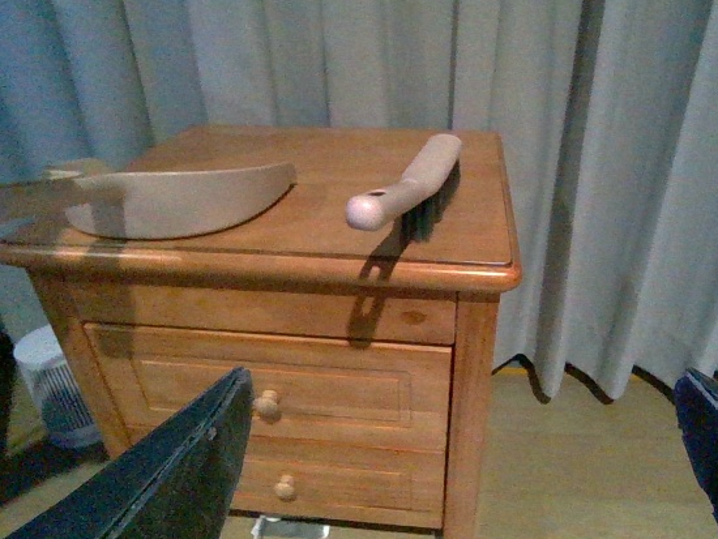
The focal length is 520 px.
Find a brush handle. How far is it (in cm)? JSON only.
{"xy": [372, 209], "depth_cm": 31.4}
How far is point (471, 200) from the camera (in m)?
0.550
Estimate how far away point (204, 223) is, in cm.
46.4
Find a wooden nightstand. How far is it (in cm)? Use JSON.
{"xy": [360, 330], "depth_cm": 49.0}
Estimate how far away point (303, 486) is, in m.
0.637
